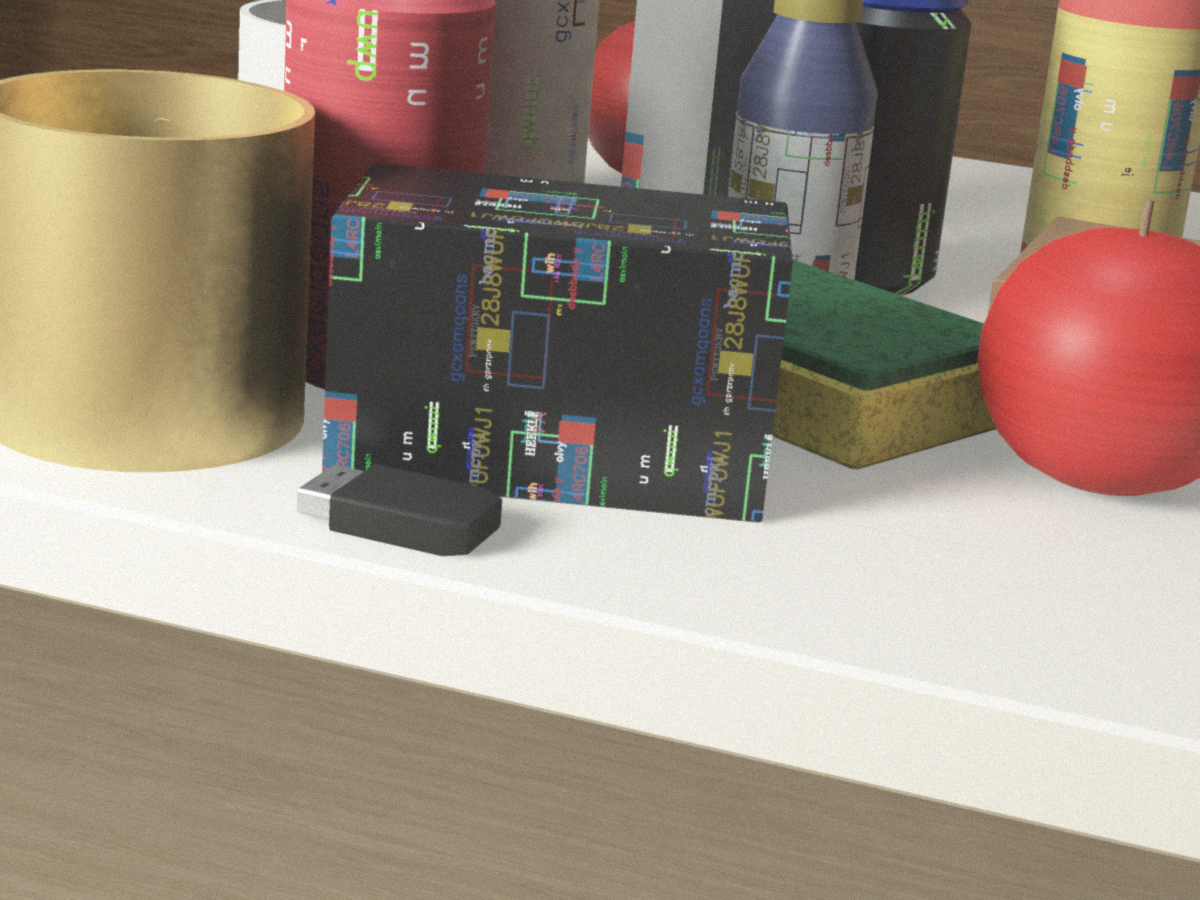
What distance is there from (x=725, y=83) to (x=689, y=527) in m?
0.282

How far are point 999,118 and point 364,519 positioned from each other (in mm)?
3473

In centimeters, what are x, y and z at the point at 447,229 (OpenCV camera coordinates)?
(-4.0, -5.7, 54.8)

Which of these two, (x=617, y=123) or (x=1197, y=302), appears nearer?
(x=1197, y=302)

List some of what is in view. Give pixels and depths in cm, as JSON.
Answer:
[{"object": "mug", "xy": [152, 268], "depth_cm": 55.0}, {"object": "plug", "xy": [402, 508], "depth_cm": 53.3}]

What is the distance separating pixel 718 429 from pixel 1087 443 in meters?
0.105

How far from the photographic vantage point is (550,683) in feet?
1.699

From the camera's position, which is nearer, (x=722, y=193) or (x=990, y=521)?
(x=990, y=521)

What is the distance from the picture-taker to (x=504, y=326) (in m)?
0.556

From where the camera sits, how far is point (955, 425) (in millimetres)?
641

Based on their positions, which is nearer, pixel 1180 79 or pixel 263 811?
pixel 1180 79

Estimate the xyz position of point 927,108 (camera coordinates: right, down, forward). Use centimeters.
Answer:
(11.9, -12.4, 76.5)

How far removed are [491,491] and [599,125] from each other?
37.0 centimetres

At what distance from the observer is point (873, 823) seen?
223.8 cm

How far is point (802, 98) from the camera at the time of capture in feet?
2.324

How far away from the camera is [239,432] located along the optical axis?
1.898ft

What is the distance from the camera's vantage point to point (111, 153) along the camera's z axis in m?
0.538

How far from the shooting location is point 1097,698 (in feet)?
1.600
